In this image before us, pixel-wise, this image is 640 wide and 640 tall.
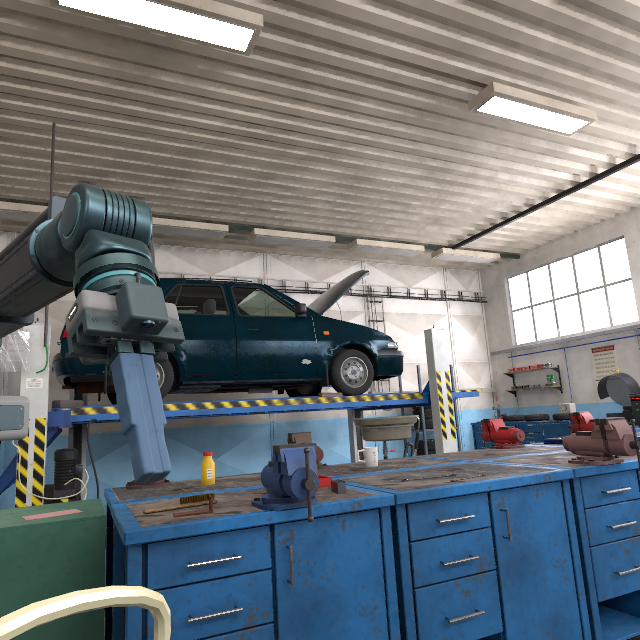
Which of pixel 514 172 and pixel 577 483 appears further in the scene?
pixel 514 172

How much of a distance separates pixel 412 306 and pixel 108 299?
9632 millimetres

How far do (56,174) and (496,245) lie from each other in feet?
23.189

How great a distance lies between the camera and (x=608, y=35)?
13.190 ft

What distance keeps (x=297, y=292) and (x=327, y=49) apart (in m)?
5.031

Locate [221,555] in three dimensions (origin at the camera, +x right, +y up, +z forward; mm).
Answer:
(-299, -714, 1562)

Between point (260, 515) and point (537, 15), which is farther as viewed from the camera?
point (537, 15)

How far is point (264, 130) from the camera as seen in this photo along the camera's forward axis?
509.8 centimetres

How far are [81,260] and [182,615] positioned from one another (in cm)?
140.0

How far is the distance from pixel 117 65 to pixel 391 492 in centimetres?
390.4

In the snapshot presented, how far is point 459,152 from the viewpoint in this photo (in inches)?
228.81

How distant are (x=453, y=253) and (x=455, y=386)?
265.4 centimetres

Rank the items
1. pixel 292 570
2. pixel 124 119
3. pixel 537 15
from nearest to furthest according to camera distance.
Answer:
pixel 292 570 < pixel 537 15 < pixel 124 119

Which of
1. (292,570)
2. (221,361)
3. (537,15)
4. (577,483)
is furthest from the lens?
(221,361)

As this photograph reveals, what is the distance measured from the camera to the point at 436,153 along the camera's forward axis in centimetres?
570.6

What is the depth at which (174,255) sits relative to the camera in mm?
8076

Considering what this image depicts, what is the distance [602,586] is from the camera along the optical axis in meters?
2.180

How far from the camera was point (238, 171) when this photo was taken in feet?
19.169

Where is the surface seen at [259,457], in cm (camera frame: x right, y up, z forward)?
(-94.4, -214.5, 803.4)

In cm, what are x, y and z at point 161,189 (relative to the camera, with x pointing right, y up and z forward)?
(-190.0, 156.4, 617.1)

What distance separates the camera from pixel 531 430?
28.085 feet

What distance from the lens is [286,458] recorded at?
1.612m

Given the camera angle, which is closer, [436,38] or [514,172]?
[436,38]
